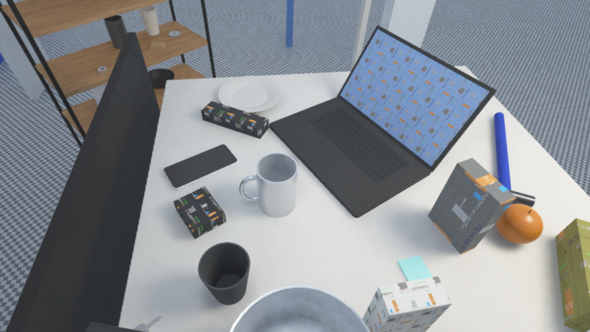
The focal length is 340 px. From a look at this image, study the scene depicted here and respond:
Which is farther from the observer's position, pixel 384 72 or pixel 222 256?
pixel 384 72

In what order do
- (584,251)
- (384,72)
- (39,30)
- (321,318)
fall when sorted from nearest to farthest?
(321,318) → (584,251) → (384,72) → (39,30)

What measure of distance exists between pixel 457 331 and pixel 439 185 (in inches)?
12.84

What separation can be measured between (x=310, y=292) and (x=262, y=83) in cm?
70.0

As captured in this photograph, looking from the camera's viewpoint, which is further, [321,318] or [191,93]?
[191,93]

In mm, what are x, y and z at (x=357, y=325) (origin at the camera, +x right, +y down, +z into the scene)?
(88, 223, 472)

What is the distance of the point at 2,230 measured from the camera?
150.3 cm

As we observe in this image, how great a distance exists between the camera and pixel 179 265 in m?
0.624

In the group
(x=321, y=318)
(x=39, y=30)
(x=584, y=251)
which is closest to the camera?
(x=321, y=318)

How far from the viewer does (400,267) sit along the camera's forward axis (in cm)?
63.9

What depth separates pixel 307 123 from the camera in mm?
904

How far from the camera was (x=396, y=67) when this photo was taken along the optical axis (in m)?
0.863

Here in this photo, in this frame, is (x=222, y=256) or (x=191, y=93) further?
(x=191, y=93)

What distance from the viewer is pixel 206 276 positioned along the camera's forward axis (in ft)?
1.817

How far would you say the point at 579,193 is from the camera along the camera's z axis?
0.785m

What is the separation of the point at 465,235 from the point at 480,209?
76 mm

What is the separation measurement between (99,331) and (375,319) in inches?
14.00

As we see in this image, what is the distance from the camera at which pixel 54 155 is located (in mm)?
1830

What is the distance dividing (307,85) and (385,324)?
766mm

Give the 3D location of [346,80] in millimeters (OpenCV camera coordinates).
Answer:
(149, -245, 971)

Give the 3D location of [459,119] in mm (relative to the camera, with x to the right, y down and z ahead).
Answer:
(369, -104, 754)

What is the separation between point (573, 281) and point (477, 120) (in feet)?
1.635

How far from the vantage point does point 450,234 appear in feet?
2.210
